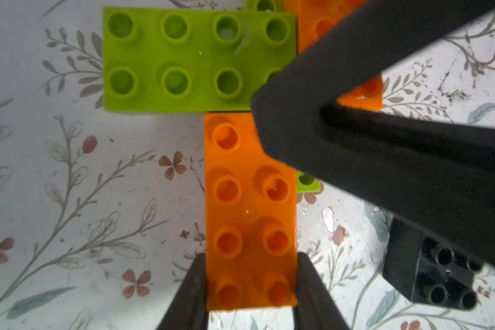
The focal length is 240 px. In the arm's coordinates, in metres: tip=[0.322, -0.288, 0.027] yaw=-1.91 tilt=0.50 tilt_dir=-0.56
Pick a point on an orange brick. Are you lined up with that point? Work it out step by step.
Orange brick: at (249, 208)
Spot straight below the gripper: (255, 264)
Offset right in the picture: about -0.004 m
Offset up in the picture: about 0.027 m
Picture right, in the arm's axes = (cos(yaw), sin(yaw)) = (cos(-1.91), sin(-1.91)) = (-0.333, -0.943)
Picture up, in the arm's axes = (-sin(yaw), cos(yaw)) = (0.943, -0.333)
Move = offset right * picture right + offset up * picture up = -0.004 * (-0.333, -0.943) + 0.027 * (0.943, -0.333) = (0.027, -0.005) m
New position = tip + move = (0.322, -0.288) + (0.027, -0.005) = (0.349, -0.293) m
Distance to move = sqrt(0.027^2 + (-0.005)^2) = 0.027 m
Lined up (within 0.02 m)? 0.027 >= 0.02, so no
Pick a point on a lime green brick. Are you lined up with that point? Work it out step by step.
Lime green brick: at (197, 60)
Spot straight below the gripper: (255, 264)
Offset right in the picture: about -0.021 m
Offset up in the picture: about 0.072 m
Picture right, in the arm's axes = (cos(yaw), sin(yaw)) = (cos(-1.91), sin(-1.91)) = (-0.333, -0.943)
Picture up, in the arm's axes = (-sin(yaw), cos(yaw)) = (0.943, -0.333)
Move = offset right * picture right + offset up * picture up = -0.021 * (-0.333, -0.943) + 0.072 * (0.943, -0.333) = (0.075, -0.004) m
New position = tip + move = (0.322, -0.288) + (0.075, -0.004) = (0.397, -0.292) m
Distance to move = sqrt(0.075^2 + (-0.004)^2) = 0.075 m
Lined up (within 0.02 m)? 0.075 >= 0.02, so no
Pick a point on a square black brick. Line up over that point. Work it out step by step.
Square black brick: at (434, 273)
Spot straight below the gripper: (255, 264)
Offset right in the picture: about 0.082 m
Offset up in the picture: about -0.010 m
Picture right, in the arm's axes = (cos(yaw), sin(yaw)) = (cos(-1.91), sin(-1.91)) = (-0.333, -0.943)
Picture up, in the arm's axes = (-sin(yaw), cos(yaw)) = (0.943, -0.333)
Move = offset right * picture right + offset up * picture up = 0.082 * (-0.333, -0.943) + (-0.010) * (0.943, -0.333) = (-0.037, -0.074) m
New position = tip + move = (0.322, -0.288) + (-0.037, -0.074) = (0.285, -0.362) m
Distance to move = sqrt((-0.037)^2 + (-0.074)^2) = 0.083 m
Lined up before moving (within 0.02 m)? 0.083 >= 0.02, so no
